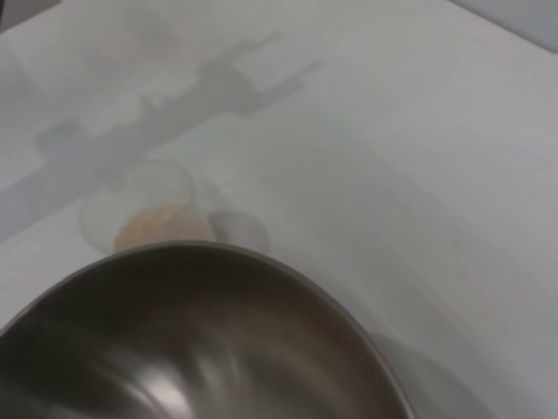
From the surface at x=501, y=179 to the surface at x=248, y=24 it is 11 in.
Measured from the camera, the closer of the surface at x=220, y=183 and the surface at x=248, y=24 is the surface at x=220, y=183.
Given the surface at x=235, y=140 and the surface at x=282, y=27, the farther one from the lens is the surface at x=282, y=27.
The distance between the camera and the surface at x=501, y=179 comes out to 14 in.
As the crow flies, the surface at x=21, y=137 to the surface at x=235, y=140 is 8 in.
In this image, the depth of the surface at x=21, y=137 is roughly 19 in.
